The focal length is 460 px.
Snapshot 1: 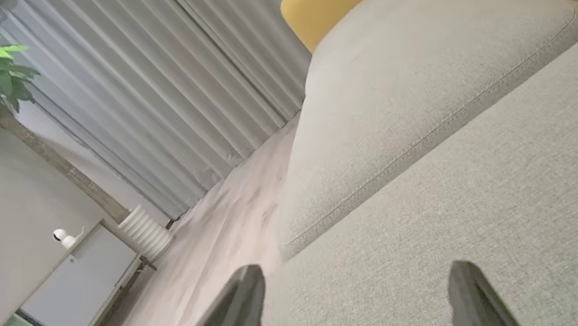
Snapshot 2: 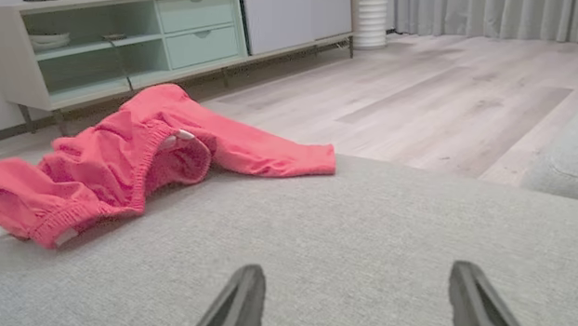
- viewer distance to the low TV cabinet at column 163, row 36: 2.2 metres.
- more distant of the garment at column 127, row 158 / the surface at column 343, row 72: The surface at column 343, row 72.
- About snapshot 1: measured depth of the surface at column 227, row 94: 4.0 metres.
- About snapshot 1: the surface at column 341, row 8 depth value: 2.8 metres.
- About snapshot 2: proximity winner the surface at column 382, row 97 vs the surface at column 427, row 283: The surface at column 427, row 283.
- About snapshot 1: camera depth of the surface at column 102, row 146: 4.2 metres.
